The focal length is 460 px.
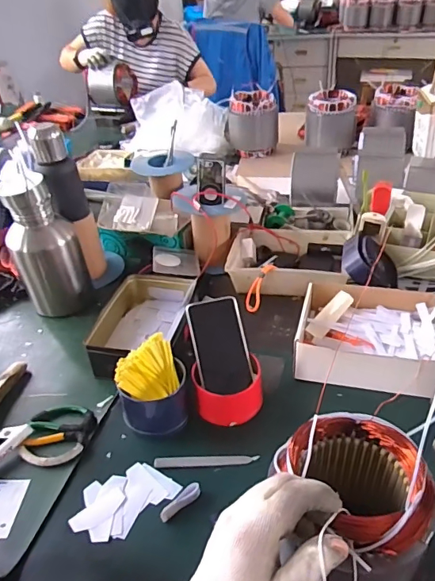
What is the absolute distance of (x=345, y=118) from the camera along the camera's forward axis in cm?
147.0

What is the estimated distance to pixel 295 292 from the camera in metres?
0.90

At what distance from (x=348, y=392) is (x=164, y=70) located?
1789mm

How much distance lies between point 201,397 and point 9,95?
2.31 meters

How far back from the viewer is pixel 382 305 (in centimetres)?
80.5

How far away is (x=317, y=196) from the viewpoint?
111.9 cm

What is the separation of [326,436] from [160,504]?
0.801ft

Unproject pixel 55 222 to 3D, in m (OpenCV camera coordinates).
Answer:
(-0.292, -0.118, 0.876)

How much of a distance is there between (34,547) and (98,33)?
202.4cm

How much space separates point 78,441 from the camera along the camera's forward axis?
0.65 metres

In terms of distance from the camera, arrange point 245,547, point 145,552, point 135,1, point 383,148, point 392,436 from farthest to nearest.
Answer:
point 135,1, point 383,148, point 145,552, point 392,436, point 245,547

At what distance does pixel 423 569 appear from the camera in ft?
1.49

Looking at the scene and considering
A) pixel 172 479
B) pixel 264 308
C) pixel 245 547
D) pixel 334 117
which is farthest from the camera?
pixel 334 117

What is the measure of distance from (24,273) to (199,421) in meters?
0.45

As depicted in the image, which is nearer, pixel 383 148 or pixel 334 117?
pixel 383 148

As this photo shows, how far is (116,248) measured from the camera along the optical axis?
42.81 inches

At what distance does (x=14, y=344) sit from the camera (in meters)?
0.86

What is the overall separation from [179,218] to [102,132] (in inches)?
41.78

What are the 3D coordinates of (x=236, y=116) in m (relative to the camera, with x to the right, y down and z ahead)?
(0.065, -0.547, 1.536)

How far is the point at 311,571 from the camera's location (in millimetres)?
287

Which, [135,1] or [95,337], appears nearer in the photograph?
[95,337]

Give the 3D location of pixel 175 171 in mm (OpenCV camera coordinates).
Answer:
(-101, -291, 1194)
